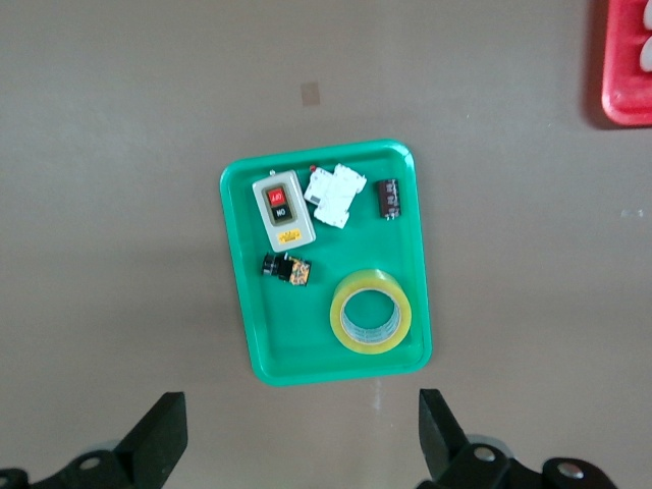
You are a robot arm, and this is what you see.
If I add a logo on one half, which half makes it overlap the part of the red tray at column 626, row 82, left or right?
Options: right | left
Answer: right
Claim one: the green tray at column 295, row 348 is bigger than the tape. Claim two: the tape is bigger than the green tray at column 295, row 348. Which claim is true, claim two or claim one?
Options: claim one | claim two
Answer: claim one
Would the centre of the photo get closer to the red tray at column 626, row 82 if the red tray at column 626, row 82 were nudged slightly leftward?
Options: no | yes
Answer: yes
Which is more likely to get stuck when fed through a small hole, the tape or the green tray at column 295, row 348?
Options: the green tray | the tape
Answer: the green tray
